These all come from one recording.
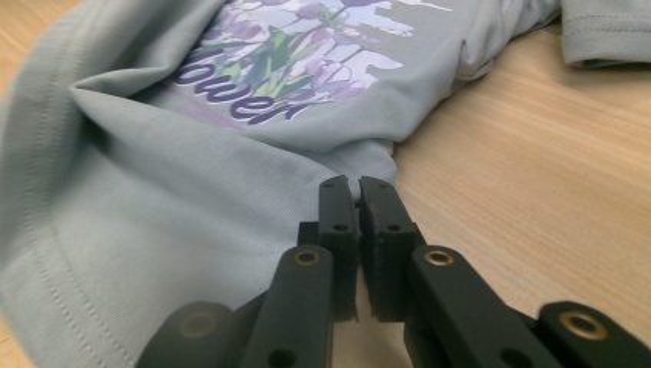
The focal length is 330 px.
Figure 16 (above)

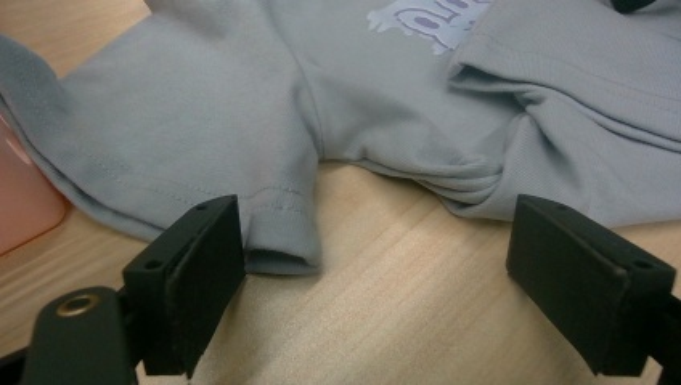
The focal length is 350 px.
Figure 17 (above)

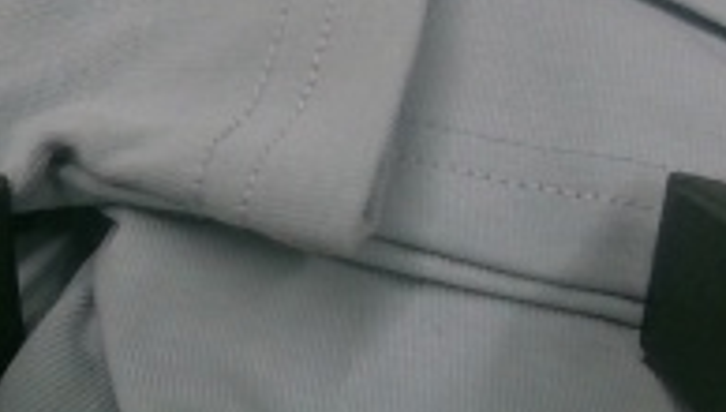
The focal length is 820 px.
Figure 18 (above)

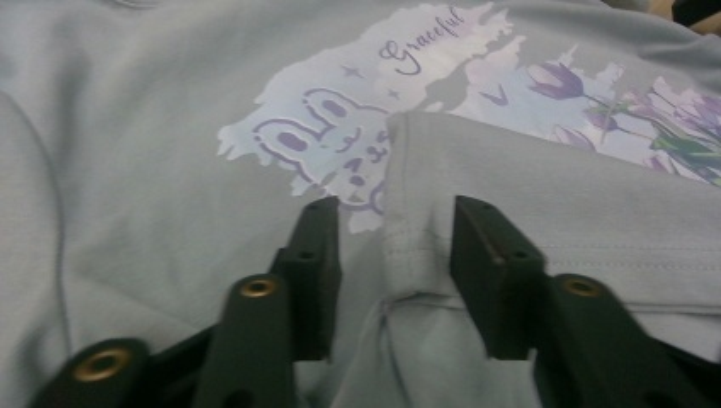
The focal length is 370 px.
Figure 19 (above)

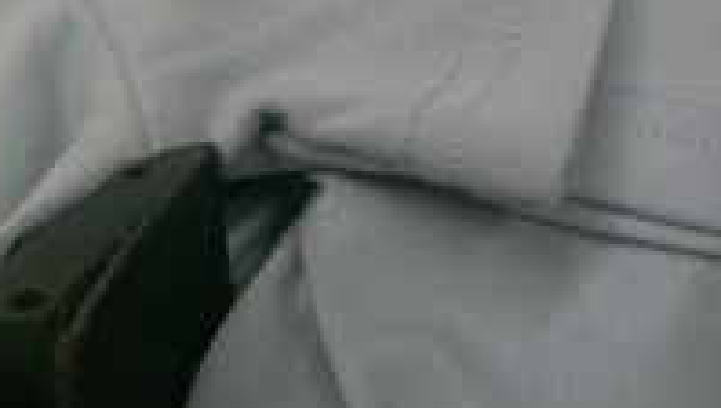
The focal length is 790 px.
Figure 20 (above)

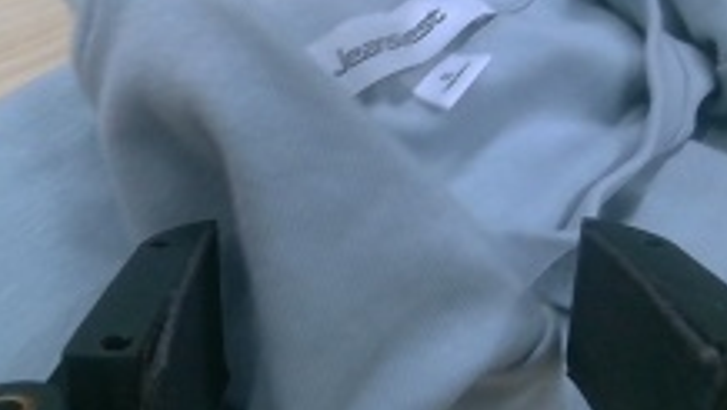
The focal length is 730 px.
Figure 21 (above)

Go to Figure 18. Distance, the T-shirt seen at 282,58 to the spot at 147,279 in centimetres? 2.9
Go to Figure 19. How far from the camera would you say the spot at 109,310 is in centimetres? 8.8
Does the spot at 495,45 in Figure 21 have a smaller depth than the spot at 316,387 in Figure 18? no
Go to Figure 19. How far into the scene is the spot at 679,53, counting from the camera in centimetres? 22.4
